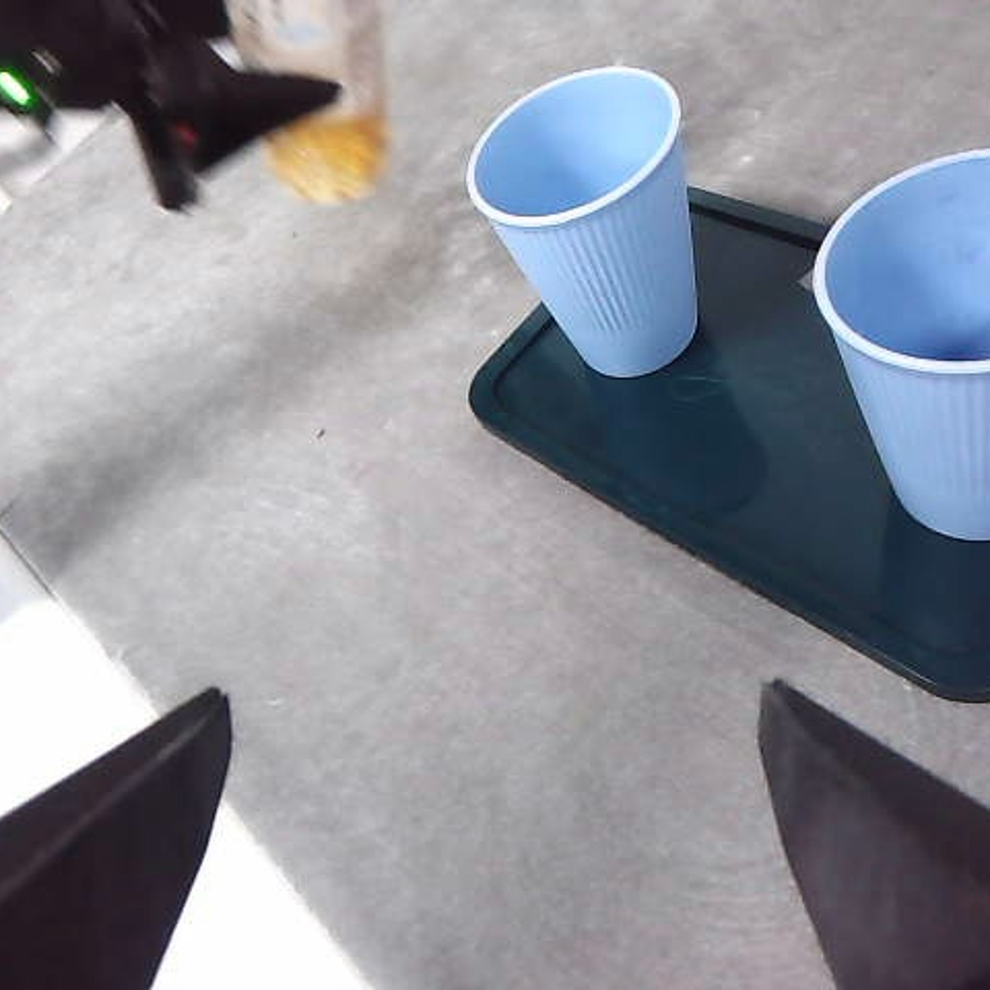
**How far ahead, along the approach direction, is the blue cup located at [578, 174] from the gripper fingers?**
31.0cm

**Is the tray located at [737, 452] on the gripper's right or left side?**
right

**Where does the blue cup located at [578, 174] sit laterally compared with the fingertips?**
3.7cm to the right

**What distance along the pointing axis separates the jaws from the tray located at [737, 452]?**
25.1cm

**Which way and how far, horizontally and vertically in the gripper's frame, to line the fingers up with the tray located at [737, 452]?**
9.9cm to the right / 4.9cm down

